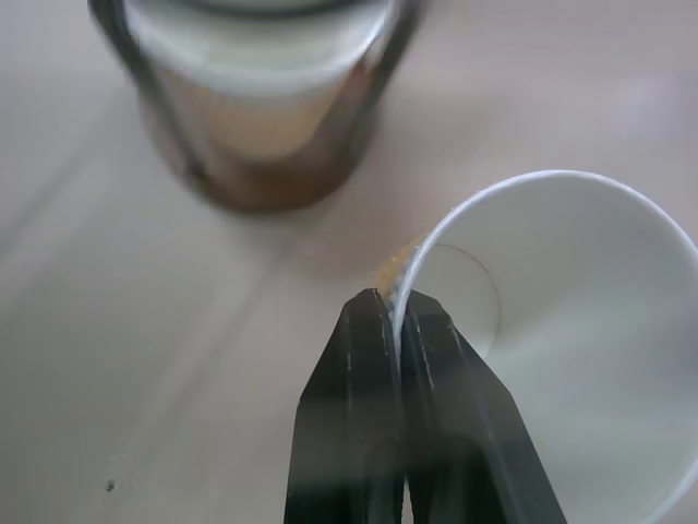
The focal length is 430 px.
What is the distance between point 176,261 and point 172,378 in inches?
2.00

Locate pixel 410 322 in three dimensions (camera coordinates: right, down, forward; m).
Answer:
(0.011, 0.010, 0.073)

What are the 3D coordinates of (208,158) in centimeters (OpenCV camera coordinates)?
(-6.1, -4.7, 19.6)

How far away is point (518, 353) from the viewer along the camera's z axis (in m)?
0.138

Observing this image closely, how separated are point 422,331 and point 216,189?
151mm

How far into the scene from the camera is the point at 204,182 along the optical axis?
19.5 cm

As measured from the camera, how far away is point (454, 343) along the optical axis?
68 millimetres

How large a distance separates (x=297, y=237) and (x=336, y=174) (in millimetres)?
36

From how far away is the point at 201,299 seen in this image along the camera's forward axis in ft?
0.627

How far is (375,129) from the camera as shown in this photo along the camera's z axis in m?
0.212

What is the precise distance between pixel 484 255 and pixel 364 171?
0.088 meters

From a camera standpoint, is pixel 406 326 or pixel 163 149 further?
pixel 163 149

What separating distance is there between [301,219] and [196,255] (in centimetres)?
5.0

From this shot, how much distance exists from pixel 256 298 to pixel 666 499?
155 mm

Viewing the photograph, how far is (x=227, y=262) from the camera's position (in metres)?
0.195

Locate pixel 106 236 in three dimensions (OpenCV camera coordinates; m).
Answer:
(-0.103, -0.011, 0.186)

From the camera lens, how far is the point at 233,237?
196mm

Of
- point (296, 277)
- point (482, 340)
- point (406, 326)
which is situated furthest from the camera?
point (296, 277)

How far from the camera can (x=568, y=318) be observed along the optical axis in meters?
0.120

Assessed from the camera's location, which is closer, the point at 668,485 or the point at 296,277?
the point at 668,485

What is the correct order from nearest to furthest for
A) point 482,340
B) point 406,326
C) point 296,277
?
1. point 406,326
2. point 482,340
3. point 296,277

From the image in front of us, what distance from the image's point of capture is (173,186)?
193 millimetres
